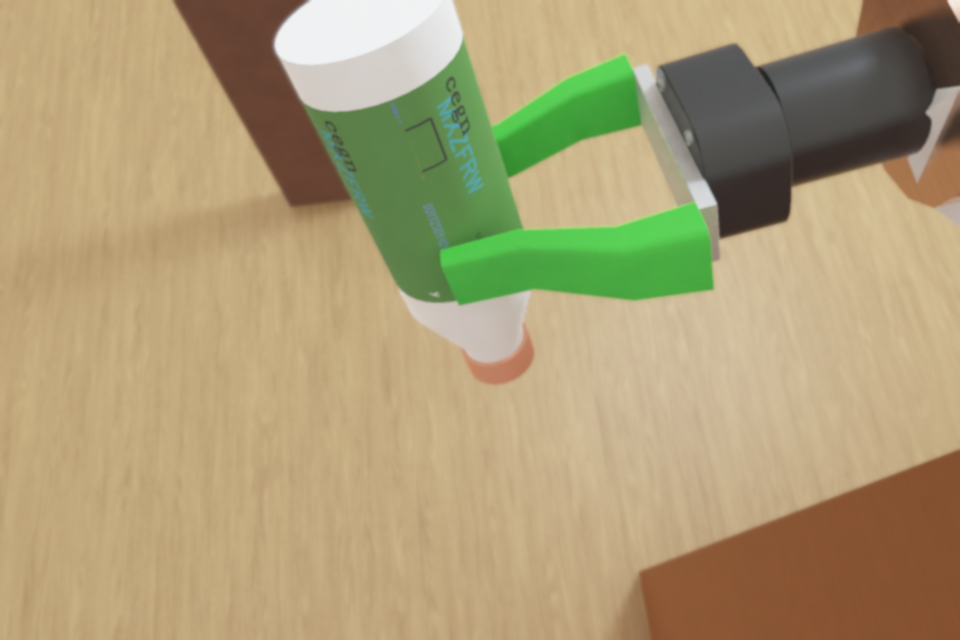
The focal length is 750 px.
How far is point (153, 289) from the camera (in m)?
1.477
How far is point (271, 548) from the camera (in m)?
1.285
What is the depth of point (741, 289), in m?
1.410
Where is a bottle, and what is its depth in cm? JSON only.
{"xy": [413, 156], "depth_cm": 22.4}
